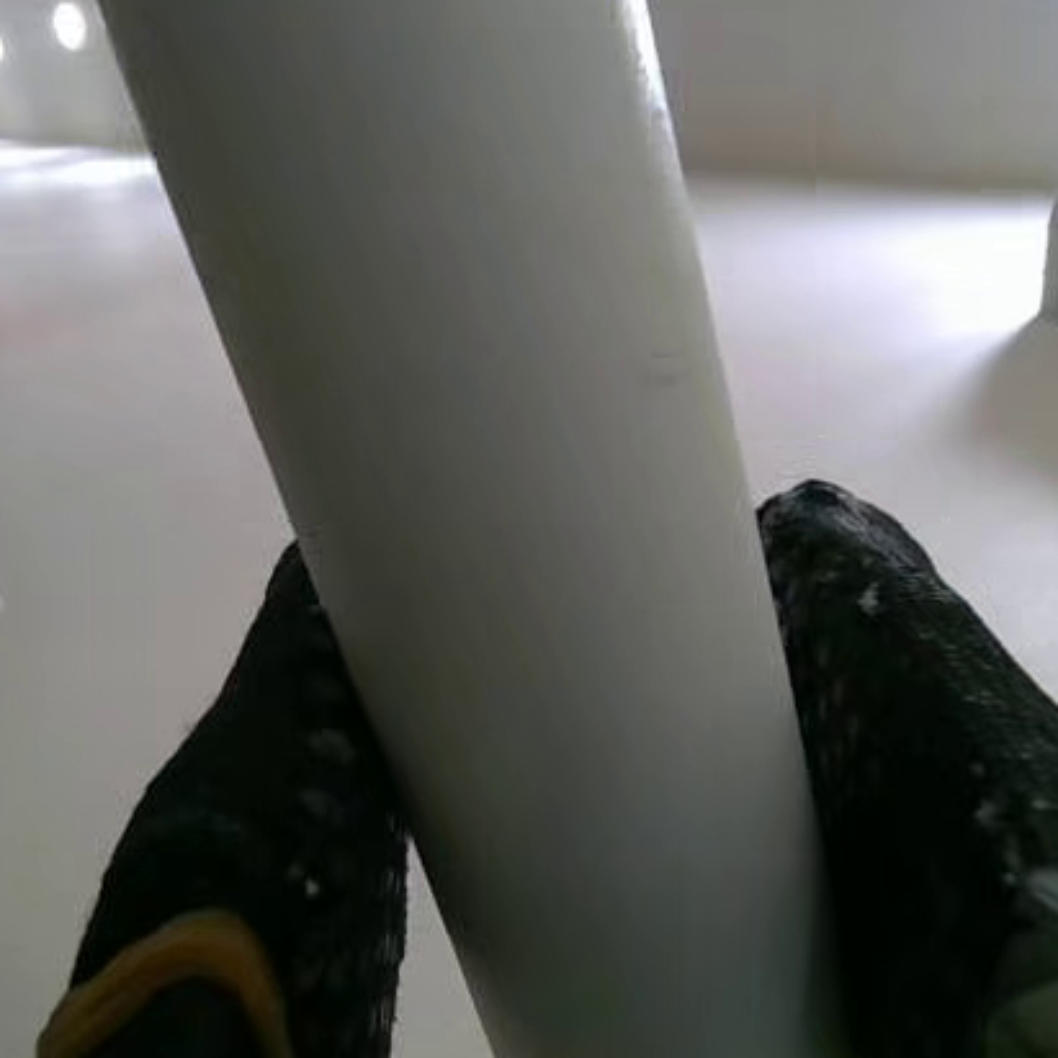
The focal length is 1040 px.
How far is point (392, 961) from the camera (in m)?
0.07
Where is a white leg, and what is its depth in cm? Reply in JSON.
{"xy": [392, 70], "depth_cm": 5.5}
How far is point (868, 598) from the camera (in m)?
0.07
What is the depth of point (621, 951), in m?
0.07
